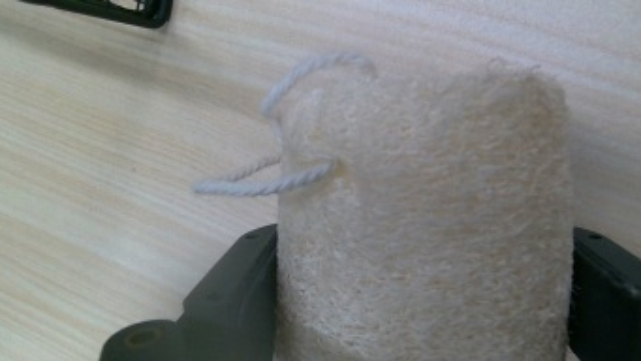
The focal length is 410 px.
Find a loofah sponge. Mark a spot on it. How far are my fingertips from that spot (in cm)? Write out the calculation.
Where the fingertips would meet: pixel (413, 249), depth ≈ 11.2 cm
Loofah sponge: pixel (427, 235), depth ≈ 6.8 cm
Forward = object depth - fingertip depth = 6.8 - 11.2 = -4.4 cm
Right of the fingertips ≈ -0.1 cm
Down from the fingertips ≈ -0.5 cm
Distance = sqrt(forward^2 + right^2 + down^2) = sqrt((-4.4)^2 + (-0.1)^2 + (-0.5)^2) = 4.4 cm
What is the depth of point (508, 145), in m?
0.07
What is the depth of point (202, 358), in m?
0.07
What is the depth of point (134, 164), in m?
0.15
